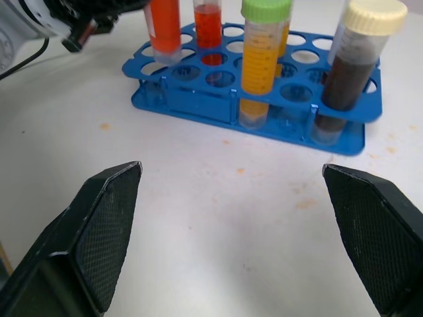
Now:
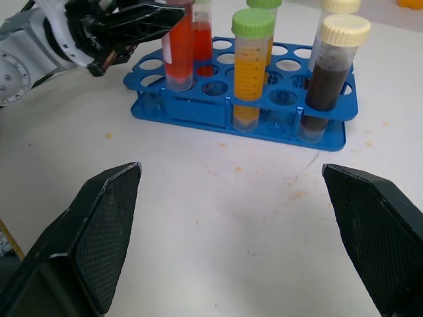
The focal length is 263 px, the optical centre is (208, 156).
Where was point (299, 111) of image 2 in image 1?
[313, 109]
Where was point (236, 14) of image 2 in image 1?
out of view
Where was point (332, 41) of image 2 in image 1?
[358, 28]
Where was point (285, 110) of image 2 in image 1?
[297, 107]
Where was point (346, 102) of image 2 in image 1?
[369, 102]
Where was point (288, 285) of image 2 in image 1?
[287, 309]
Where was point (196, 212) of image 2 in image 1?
[191, 216]
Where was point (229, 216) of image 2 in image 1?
[227, 223]
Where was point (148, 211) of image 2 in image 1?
[138, 212]
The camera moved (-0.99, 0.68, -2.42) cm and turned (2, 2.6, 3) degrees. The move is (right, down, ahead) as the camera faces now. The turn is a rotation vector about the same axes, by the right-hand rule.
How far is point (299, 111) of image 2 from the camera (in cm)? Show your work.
In image 1: (313, 109)
Lens distortion: small
With the camera's turn undone = (313, 109) rotated by (-2, -2.6, -3) degrees = (297, 114)
Parallax in y = 114 - 111 = 3 px, too small to triangulate
Depth by eye ≈ 24.6 cm
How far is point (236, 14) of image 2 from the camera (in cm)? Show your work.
In image 1: out of view, so can't triangulate
Depth by eye ≈ 21.0 cm
